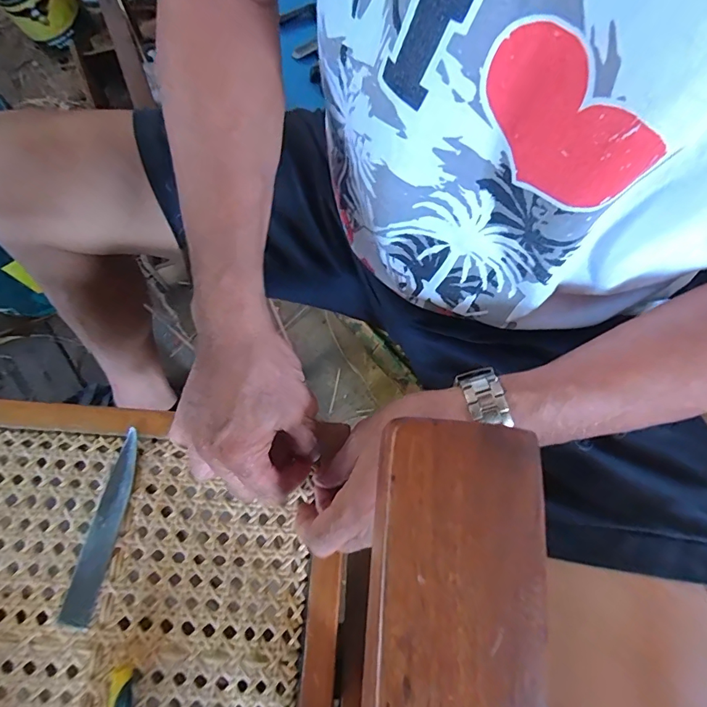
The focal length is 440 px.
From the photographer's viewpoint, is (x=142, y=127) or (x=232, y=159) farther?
(x=142, y=127)

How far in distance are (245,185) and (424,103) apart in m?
0.12

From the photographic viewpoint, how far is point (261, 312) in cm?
28.5

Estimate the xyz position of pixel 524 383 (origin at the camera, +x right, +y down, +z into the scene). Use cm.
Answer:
(10.4, 1.8, 26.9)

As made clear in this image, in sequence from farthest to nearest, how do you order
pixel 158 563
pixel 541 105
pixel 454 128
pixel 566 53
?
1. pixel 158 563
2. pixel 454 128
3. pixel 541 105
4. pixel 566 53

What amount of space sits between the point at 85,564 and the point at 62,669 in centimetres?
6.7

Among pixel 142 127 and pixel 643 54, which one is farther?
pixel 142 127

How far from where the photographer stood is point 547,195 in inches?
8.79

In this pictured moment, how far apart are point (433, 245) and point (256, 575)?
0.27m

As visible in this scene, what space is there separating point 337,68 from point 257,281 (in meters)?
0.14

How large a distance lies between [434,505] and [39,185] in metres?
0.47

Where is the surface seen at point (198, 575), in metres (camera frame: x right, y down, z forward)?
(-0.116, 0.167, 0.333)

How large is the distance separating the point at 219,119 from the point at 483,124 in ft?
0.53

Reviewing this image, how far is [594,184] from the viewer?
19.6 cm

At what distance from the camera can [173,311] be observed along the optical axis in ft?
2.95

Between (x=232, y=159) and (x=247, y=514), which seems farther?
(x=247, y=514)

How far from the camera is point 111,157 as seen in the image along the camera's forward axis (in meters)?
0.41

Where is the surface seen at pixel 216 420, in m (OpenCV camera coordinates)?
(-0.088, 0.043, 0.284)

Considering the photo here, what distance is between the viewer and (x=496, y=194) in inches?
10.04

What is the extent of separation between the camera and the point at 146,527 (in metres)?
0.34

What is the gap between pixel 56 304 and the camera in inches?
21.43

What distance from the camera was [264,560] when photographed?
1.102 ft

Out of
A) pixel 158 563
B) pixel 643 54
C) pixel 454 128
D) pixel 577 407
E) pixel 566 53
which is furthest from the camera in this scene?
pixel 158 563
